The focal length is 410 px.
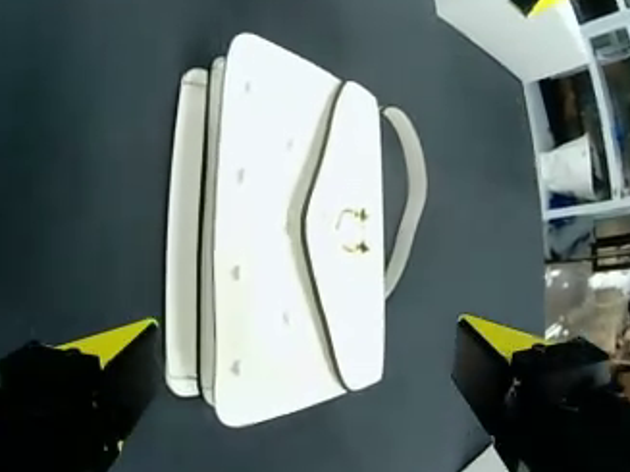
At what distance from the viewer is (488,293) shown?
1.560 ft

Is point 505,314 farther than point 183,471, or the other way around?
point 505,314

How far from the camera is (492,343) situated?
0.299 ft

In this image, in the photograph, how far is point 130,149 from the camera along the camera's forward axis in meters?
0.208

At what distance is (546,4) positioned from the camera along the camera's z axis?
0.175 metres

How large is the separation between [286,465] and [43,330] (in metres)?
0.189

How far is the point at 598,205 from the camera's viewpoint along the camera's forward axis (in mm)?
1991

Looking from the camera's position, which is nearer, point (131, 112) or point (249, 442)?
point (131, 112)

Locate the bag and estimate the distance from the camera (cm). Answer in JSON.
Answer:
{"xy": [276, 237], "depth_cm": 20.2}

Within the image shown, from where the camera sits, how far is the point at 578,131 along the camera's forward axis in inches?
95.46

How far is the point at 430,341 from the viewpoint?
38.6 centimetres

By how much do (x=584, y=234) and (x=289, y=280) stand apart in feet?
8.712

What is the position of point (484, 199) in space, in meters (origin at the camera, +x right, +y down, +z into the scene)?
(0.215, -0.041, 0.485)

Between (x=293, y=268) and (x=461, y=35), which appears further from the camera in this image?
(x=461, y=35)

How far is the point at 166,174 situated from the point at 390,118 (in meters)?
0.222

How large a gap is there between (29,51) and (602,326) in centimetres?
412.4

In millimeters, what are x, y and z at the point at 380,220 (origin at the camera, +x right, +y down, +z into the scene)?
(42, -9, 259)

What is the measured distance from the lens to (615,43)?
201.4 centimetres
